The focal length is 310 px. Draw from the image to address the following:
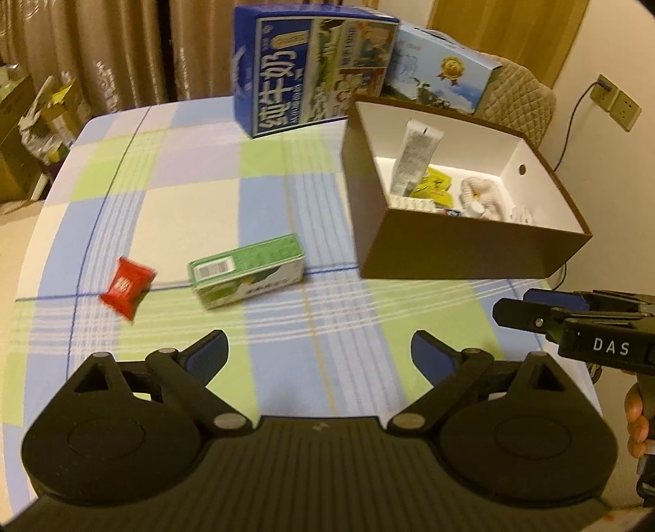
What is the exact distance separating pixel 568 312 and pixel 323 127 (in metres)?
0.521

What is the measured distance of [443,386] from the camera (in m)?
0.073

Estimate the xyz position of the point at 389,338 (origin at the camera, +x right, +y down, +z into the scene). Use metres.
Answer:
(0.076, 0.088, 0.327)

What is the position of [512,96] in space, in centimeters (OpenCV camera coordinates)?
(53.0, -45.2, 62.9)

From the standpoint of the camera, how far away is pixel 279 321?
323mm

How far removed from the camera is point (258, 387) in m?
0.278

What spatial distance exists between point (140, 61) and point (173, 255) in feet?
4.453

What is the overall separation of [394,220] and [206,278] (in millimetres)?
187

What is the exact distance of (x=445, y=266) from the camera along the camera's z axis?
0.354 m

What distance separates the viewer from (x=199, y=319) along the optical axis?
1.016 ft

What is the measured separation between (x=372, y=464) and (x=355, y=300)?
0.304 metres

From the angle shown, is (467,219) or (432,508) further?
(467,219)

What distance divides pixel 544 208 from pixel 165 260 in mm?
591

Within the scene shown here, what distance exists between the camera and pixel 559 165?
2.337 ft

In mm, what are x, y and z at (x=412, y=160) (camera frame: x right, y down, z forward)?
(118, -129, 367)

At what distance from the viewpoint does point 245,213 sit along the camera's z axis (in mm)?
401

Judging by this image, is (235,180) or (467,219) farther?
(235,180)

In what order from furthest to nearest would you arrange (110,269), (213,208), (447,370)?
(213,208) → (110,269) → (447,370)

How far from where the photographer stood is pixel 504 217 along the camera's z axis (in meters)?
0.424

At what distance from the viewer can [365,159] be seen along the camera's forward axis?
1.111 ft

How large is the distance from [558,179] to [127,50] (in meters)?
1.661

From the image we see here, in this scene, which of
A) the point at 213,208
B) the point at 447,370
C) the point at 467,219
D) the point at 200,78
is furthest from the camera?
the point at 200,78

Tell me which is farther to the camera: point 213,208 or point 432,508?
point 213,208
